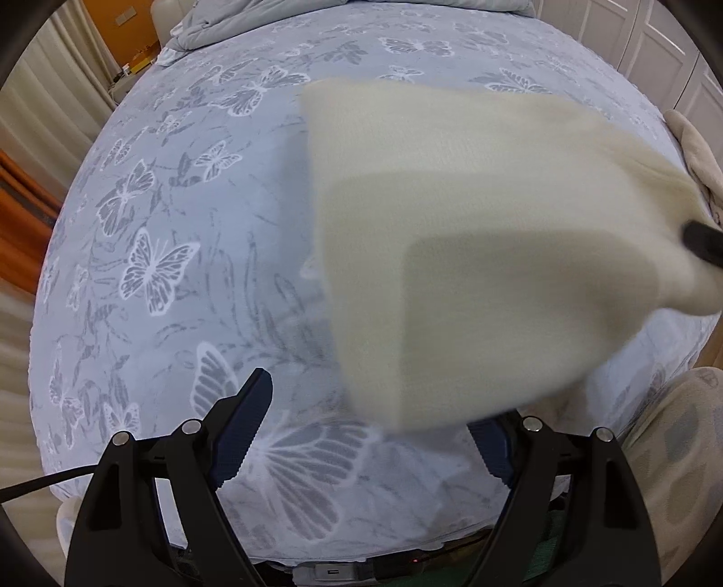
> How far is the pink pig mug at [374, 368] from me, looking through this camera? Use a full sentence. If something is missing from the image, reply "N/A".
N/A
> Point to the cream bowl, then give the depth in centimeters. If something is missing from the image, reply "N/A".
N/A
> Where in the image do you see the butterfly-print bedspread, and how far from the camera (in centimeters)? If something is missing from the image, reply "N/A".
[180, 226], 23.7 cm
